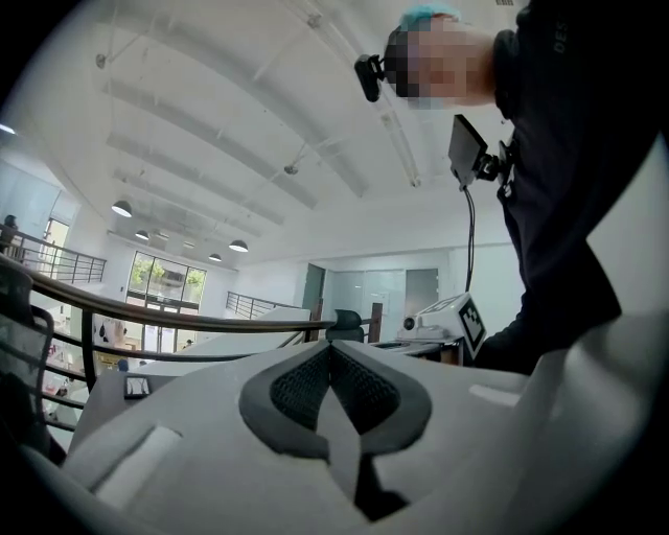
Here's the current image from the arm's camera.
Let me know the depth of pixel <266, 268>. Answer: 4.963 m from the camera.
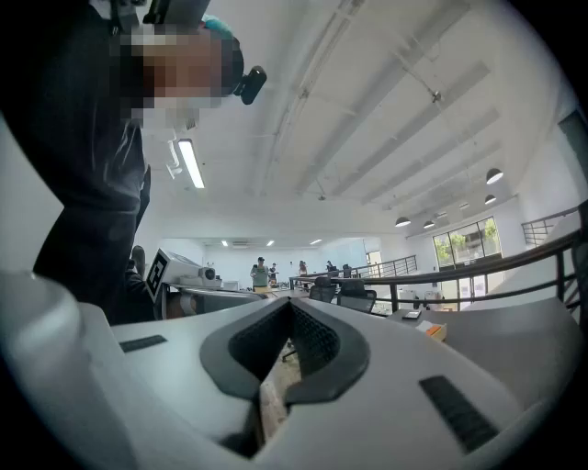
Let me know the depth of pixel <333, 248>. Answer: 5.134 m from the camera.
